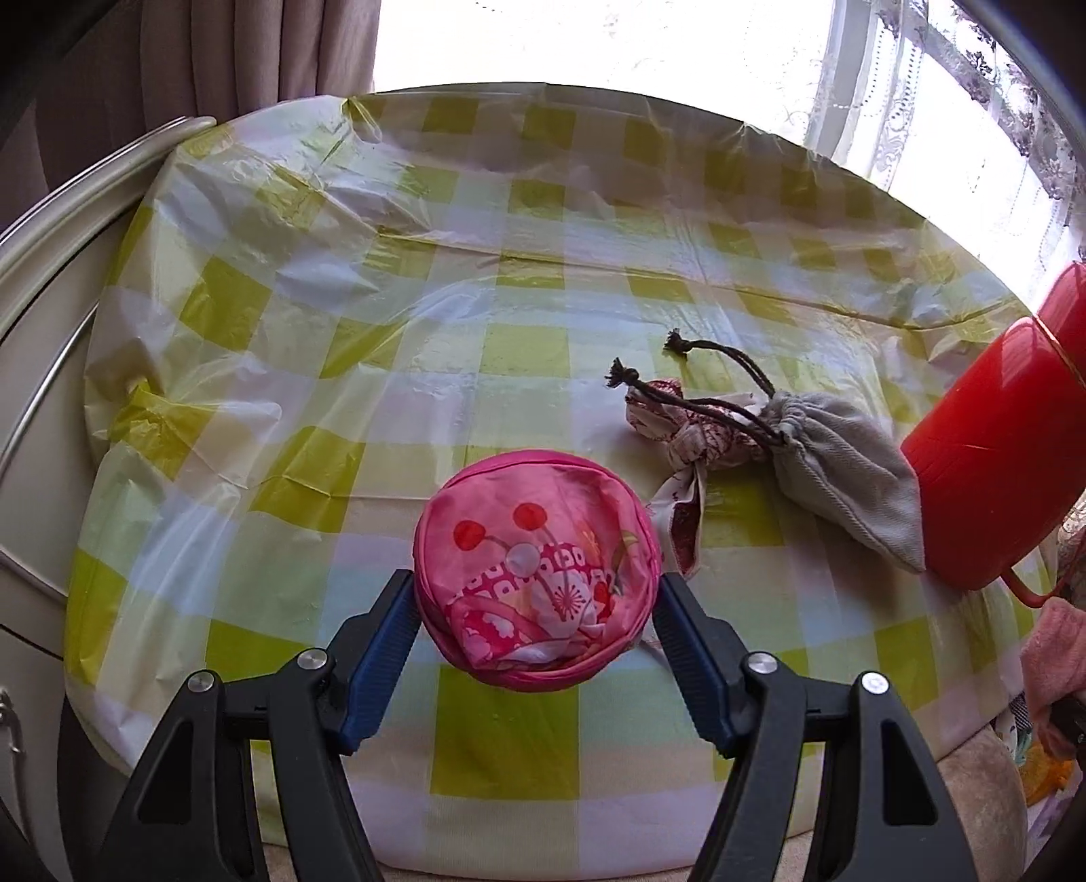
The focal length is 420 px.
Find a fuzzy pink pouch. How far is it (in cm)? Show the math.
Position in the image: (537, 555)
Opposite edges: (415, 577), (660, 563)
Span in pixels = √((660 - 415)² + (577 - 563)²) = 245 px
Actual span ≈ 6.4 cm
Depth = focal length × actual span / span in pixels = 420 × 6.4 / 245 = 11.0 cm
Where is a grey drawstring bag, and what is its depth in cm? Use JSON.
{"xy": [839, 467], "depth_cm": 17.3}
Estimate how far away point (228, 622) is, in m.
0.14
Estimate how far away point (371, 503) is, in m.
0.20
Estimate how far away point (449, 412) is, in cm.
23.2
